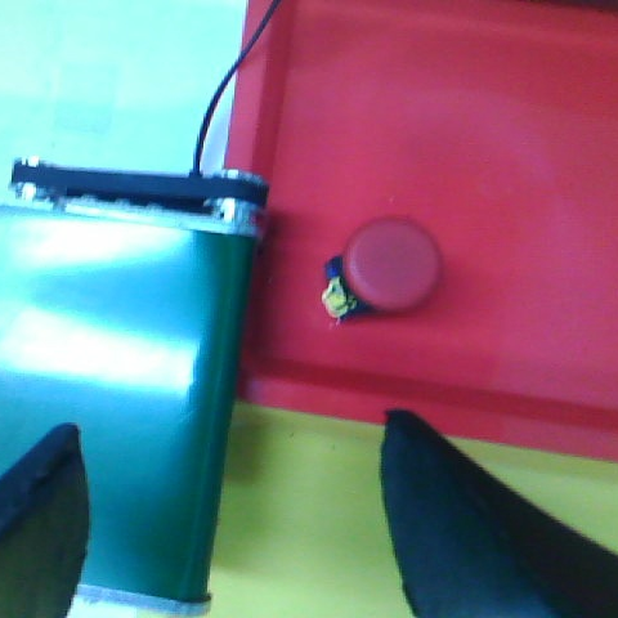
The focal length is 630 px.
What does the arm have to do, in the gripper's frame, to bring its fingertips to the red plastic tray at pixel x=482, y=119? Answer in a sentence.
My fingers reach the red plastic tray once I move 5.0 in to the right, 1.6 in up and 9.7 in forward.

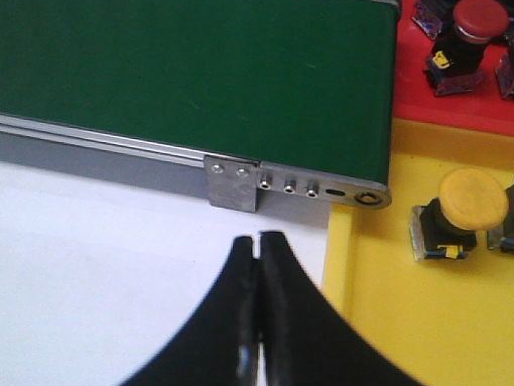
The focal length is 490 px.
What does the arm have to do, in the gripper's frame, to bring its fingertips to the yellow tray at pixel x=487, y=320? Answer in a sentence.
My fingers reach the yellow tray once I move 5.6 in to the right, 5.9 in down and 6.3 in forward.

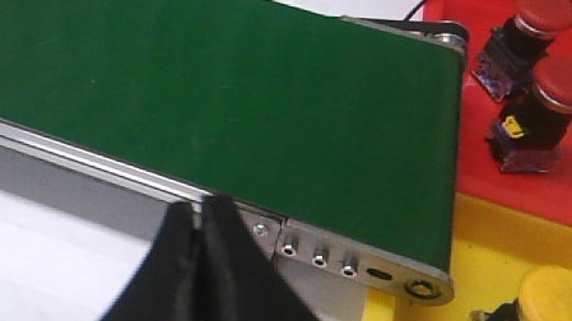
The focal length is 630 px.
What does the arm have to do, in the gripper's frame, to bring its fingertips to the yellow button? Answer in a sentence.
My fingers reach the yellow button once I move 5.9 in to the right, 4.5 in down and 4.6 in forward.

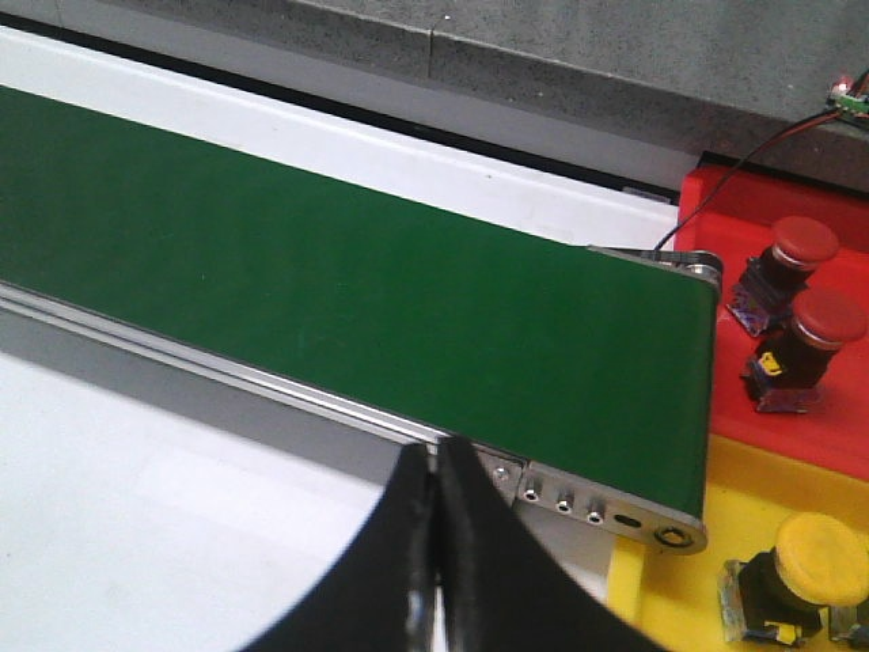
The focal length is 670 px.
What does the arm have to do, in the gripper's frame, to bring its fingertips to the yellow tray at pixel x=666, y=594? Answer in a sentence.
My fingers reach the yellow tray at pixel x=666, y=594 once I move 4.4 in to the right, 6.9 in down and 6.4 in forward.

